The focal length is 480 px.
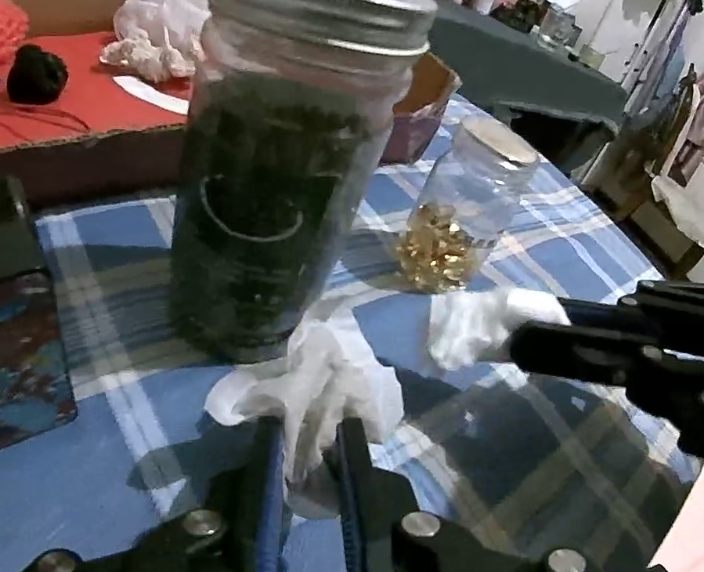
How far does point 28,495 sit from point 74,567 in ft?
0.220

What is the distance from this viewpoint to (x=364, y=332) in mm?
197

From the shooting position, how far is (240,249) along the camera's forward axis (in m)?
0.131

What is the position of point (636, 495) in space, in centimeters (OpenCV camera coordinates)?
(13.7, 9.5, 18.3)

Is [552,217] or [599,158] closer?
[552,217]

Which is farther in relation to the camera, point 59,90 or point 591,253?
point 591,253

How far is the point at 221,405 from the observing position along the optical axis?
11.5 cm

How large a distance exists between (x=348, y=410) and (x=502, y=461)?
87 mm

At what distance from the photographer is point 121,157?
0.181 metres

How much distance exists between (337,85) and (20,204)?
0.081m

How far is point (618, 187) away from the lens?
7.763 ft

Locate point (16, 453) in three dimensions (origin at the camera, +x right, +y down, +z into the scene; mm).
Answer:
(-99, 49, 111)

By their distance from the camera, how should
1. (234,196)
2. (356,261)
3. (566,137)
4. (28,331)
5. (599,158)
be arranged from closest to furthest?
(28,331) < (234,196) < (356,261) < (566,137) < (599,158)

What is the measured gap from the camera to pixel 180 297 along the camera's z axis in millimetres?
156

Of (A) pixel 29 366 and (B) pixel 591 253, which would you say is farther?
(B) pixel 591 253

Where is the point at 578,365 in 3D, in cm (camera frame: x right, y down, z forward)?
(7.5, 2.5, 14.4)

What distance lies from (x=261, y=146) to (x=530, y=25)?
1.602 m

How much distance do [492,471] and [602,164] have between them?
2.634 metres

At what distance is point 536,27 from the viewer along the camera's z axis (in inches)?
50.63

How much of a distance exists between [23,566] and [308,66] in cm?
14.6

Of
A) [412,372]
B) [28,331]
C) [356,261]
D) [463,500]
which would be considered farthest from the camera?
[356,261]

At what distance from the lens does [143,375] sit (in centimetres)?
14.7

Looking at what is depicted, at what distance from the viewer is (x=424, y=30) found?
4.07 inches
